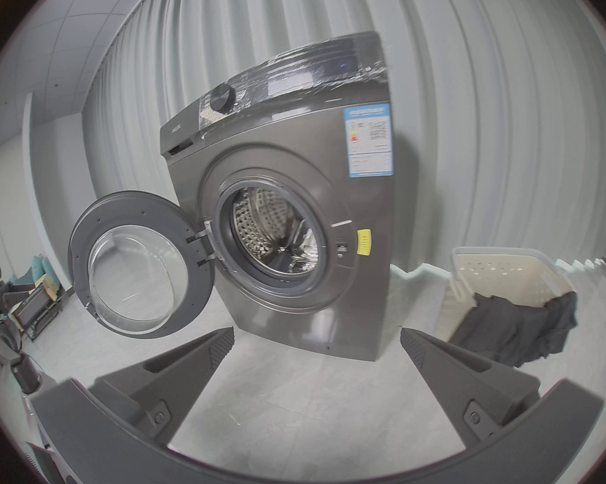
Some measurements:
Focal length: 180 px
the point at (x=457, y=131) distance from viewpoint (millimeters): 517
camera range to the point at (x=284, y=109) (millimeters): 259
dist the point at (x=462, y=291) to the point at (x=415, y=241) (millimeters): 483
the point at (x=231, y=394) depth (millimeters): 494
closer to viewer the point at (x=415, y=241) vs the point at (x=267, y=108): point at (x=267, y=108)
nearer item, the point at (x=404, y=381) vs the point at (x=462, y=291): point at (x=462, y=291)
